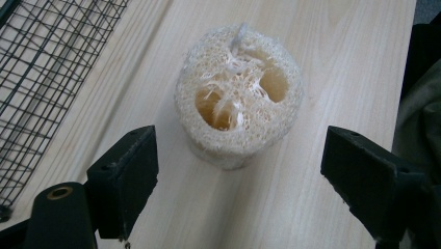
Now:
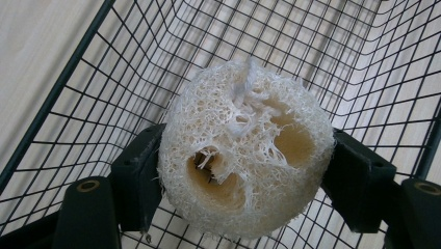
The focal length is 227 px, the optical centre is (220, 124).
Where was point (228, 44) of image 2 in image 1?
out of view
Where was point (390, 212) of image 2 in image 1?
on the gripper
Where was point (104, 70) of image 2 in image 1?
out of view
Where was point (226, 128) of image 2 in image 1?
moved
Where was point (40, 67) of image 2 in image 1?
out of view
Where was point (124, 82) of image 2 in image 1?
out of view
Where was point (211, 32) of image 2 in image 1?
out of view
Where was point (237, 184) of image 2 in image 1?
moved
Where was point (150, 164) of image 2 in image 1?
on the gripper
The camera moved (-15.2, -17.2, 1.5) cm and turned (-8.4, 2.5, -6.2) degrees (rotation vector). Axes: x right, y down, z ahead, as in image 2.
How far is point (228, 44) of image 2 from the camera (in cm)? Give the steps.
Same point in image 1: out of view, so can't triangulate
Depth ≈ 17.2 cm
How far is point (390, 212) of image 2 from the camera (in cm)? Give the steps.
Same point in image 1: it moves with the camera, so can't triangulate
Depth ≈ 6.7 cm
